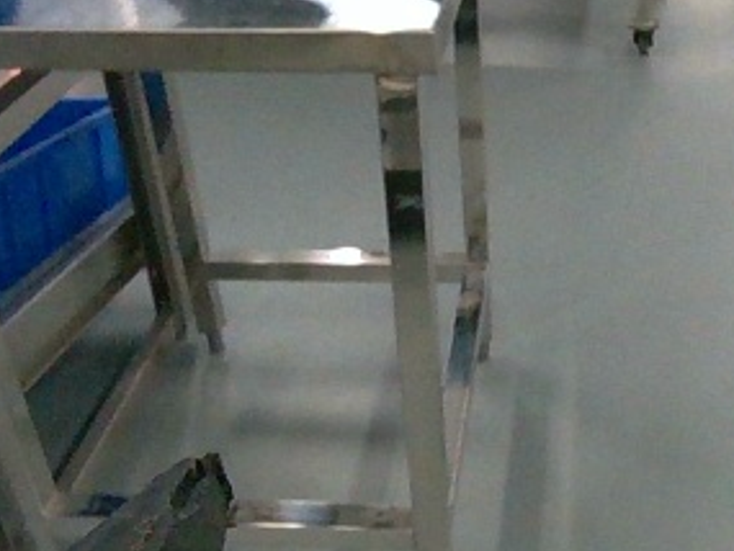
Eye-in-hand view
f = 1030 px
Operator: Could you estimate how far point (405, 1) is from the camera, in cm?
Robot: 94.3 centimetres
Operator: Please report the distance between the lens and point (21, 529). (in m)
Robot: 1.293 metres
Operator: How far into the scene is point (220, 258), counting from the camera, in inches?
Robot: 69.0 inches
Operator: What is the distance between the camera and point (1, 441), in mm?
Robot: 1214 millimetres
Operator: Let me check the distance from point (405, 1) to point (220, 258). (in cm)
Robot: 88.2 centimetres
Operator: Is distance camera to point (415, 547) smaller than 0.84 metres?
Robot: no
